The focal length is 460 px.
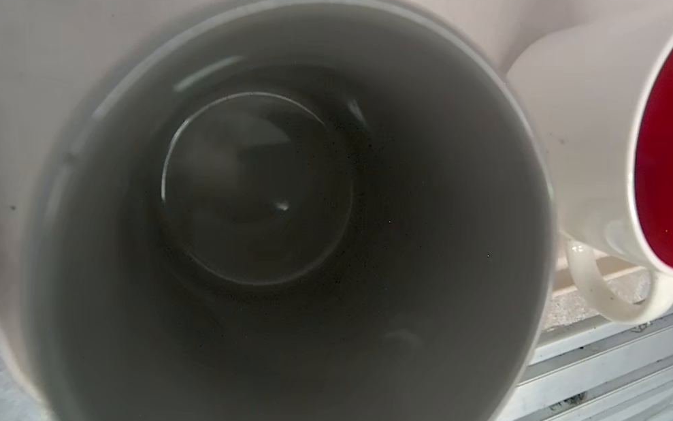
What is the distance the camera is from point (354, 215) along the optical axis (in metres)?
0.176

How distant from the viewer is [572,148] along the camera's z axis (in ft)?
0.466

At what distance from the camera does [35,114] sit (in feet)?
0.521

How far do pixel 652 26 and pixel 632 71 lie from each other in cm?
1.9

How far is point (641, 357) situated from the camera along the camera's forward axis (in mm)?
258

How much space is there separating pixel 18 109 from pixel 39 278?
0.117 m

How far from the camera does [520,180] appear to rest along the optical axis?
0.261 ft

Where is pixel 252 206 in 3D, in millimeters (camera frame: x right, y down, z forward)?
(-28, 0, 172)

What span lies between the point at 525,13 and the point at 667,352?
22.7 centimetres

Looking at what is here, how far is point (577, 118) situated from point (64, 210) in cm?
13.9

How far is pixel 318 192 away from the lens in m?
0.176

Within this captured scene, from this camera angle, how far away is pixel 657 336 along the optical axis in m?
0.258

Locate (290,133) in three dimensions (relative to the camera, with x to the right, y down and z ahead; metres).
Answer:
(-0.014, -0.025, 0.170)

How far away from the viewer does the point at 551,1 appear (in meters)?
0.195

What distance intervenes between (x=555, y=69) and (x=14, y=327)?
0.660ft

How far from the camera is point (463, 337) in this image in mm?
98

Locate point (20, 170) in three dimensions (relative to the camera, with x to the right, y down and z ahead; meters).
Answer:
(-0.092, -0.010, 0.160)

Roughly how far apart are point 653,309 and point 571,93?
0.285 feet
